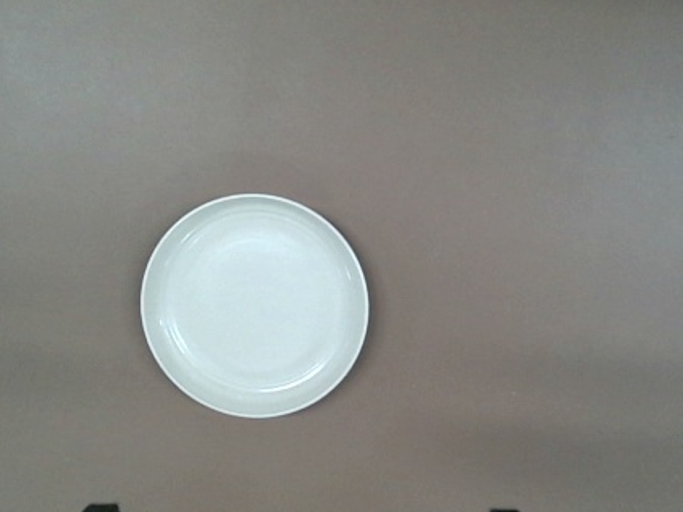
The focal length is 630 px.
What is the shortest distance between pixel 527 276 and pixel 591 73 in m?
0.182

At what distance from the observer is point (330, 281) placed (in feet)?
1.814

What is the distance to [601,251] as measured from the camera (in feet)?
1.814

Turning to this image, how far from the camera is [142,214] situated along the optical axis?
562 mm

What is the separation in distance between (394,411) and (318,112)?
0.910ft

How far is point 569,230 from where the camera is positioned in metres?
0.552

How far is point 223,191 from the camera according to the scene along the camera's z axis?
0.558 meters

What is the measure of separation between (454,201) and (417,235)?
44mm

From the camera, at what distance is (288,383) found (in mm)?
564

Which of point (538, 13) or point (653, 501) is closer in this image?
point (538, 13)

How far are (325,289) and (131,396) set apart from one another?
0.210 metres

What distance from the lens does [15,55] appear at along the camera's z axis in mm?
551

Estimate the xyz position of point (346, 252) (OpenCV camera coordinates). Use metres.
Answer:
(0.004, -0.002, 0.540)

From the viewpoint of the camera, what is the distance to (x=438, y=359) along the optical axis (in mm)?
567

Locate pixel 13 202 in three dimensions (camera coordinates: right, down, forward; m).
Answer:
(-0.293, -0.047, 0.565)

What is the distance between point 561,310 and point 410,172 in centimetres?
18.5

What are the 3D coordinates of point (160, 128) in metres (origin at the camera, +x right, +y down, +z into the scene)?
(-0.157, -0.111, 0.554)

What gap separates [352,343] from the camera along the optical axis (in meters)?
0.550

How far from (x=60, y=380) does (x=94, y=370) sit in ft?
0.112
